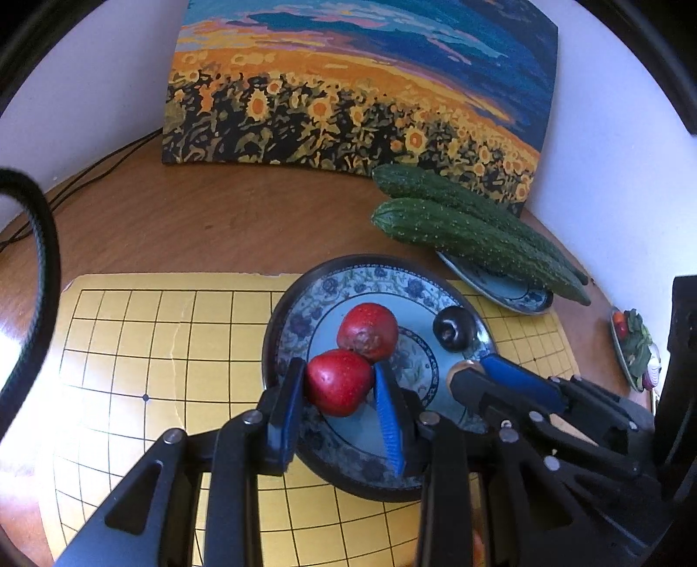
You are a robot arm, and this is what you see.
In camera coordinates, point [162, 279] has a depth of fourteen centimetres.
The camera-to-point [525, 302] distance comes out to twenty centimetres.
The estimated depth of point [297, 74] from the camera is nineteen centimetres.
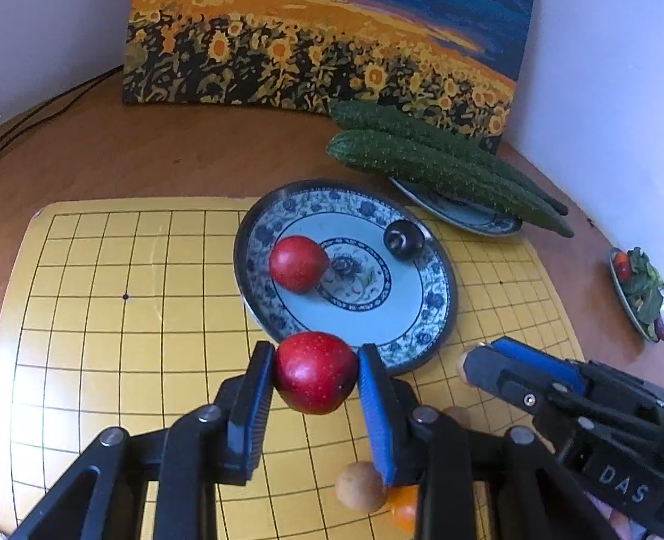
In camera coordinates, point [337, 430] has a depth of sixteen centimetres.
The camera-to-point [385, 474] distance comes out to seven centimetres.
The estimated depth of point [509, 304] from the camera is twenty-five centimetres.
